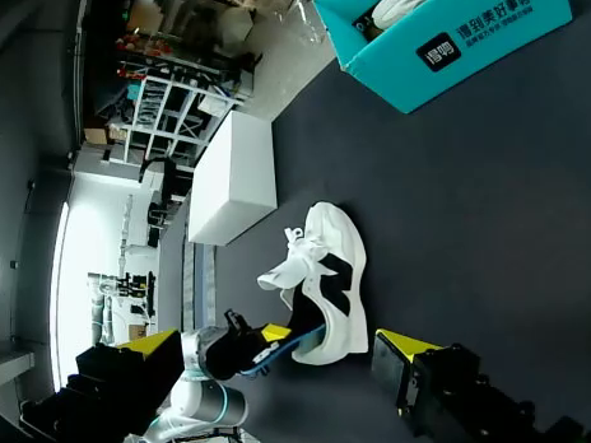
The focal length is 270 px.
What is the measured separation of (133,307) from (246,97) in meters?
3.56

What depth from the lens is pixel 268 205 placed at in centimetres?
69.7

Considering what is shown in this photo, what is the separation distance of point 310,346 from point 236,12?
5.43 meters

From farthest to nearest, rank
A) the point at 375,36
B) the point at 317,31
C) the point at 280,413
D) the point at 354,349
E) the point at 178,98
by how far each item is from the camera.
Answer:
the point at 178,98
the point at 317,31
the point at 280,413
the point at 375,36
the point at 354,349

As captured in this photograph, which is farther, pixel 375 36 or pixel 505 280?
pixel 375 36

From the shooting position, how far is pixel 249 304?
76.0cm

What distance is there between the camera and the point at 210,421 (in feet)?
1.33

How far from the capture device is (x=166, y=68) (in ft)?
8.60

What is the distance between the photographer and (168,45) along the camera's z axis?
8.653ft

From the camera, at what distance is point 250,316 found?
0.74 m

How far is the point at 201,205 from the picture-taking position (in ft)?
2.67

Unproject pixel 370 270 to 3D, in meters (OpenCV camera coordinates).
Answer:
(0.127, 0.082, 0.437)

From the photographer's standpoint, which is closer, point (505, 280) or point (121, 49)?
point (505, 280)

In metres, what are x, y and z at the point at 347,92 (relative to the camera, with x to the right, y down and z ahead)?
(0.119, -0.292, 0.547)

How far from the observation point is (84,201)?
367.6cm

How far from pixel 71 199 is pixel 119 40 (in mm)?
2948

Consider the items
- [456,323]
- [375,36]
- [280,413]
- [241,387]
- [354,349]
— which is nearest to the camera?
[456,323]

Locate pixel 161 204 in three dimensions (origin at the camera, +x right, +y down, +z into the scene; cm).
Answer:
(-185.2, -25.8, 337.5)

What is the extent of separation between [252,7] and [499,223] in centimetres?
552.1

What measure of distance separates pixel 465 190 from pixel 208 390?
56.2cm

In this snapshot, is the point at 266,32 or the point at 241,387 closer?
the point at 241,387

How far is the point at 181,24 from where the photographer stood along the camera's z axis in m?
3.85

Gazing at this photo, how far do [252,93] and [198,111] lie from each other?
121.0 cm
